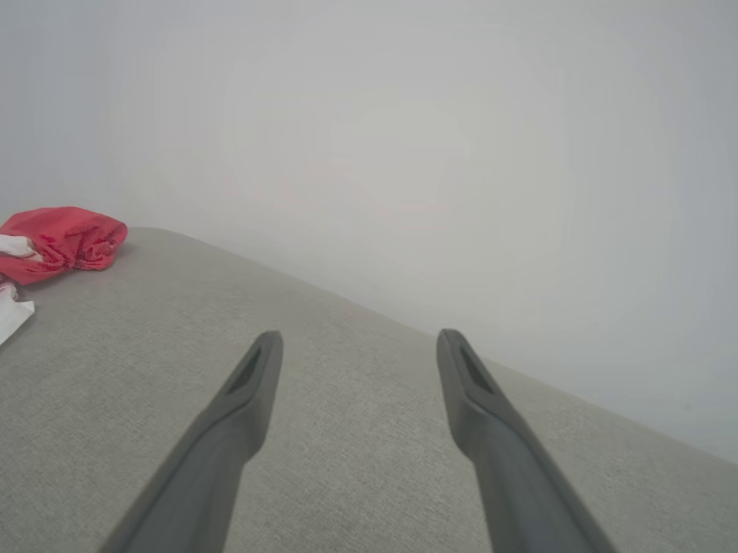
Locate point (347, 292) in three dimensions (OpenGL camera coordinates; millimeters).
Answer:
(-39, -28, -663)

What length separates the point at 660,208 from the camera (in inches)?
16.93

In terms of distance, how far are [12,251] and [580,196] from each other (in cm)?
64.0

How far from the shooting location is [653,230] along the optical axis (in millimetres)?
442

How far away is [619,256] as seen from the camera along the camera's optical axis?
0.467m

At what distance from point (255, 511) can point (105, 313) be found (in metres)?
0.272

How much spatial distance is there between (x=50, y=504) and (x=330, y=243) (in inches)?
19.02

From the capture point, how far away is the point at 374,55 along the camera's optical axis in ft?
1.606

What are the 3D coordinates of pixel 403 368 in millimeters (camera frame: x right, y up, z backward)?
(34, -90, -371)

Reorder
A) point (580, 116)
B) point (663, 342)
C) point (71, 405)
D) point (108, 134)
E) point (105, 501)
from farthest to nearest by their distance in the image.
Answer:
point (108, 134) > point (663, 342) > point (580, 116) > point (71, 405) > point (105, 501)

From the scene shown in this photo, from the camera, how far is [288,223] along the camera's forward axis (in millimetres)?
659

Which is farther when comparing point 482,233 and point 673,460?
point 482,233

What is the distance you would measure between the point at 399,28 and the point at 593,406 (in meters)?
0.482

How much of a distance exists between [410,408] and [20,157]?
100.3cm

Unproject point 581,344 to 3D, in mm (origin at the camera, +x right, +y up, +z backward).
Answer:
(289, -93, -527)

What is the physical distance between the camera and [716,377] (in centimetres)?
47.1

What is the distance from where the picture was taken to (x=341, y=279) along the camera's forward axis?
0.658 metres

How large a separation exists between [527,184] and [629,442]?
11.71 inches

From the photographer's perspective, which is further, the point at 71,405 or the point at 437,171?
the point at 437,171

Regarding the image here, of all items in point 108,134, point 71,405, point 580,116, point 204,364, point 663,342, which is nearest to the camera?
point 71,405

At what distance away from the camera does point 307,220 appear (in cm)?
63.9

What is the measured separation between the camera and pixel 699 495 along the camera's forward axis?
303 mm

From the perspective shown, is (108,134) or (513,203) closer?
(513,203)
